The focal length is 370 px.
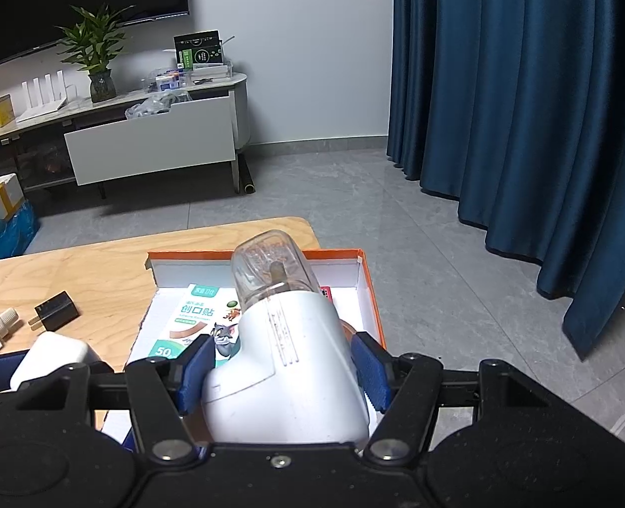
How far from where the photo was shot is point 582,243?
82.8cm

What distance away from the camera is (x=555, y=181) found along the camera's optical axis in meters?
0.910

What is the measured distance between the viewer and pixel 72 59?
1.095 metres

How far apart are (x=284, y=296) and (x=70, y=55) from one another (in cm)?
174.1

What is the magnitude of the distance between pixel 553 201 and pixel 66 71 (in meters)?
1.945

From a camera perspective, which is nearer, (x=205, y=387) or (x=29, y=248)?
(x=205, y=387)

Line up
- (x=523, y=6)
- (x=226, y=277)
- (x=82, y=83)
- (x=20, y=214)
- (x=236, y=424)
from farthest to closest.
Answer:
(x=82, y=83)
(x=20, y=214)
(x=523, y=6)
(x=226, y=277)
(x=236, y=424)

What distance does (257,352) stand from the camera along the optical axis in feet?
0.362

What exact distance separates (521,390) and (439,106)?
1.402 m

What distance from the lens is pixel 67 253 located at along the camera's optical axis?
46.4cm

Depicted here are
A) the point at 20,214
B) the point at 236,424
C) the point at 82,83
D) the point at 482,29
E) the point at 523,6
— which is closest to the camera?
the point at 236,424

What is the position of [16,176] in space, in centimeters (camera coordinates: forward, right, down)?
(112.4, -117.7, -31.4)

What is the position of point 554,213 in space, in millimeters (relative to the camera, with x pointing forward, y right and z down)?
(933, 722, -119)

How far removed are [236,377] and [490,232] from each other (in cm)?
120.1

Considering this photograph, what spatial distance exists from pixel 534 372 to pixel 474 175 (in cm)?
70.9

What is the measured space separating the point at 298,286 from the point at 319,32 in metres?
1.685

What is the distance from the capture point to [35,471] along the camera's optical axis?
39 mm

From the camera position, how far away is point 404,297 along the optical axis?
38.41 inches

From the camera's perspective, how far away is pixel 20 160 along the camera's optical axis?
1.154m

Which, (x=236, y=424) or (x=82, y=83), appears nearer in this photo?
(x=236, y=424)

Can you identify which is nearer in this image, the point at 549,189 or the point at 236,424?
the point at 236,424

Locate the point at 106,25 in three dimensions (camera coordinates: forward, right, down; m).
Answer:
(1.061, -0.766, -0.880)

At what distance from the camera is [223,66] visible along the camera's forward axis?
4.405ft
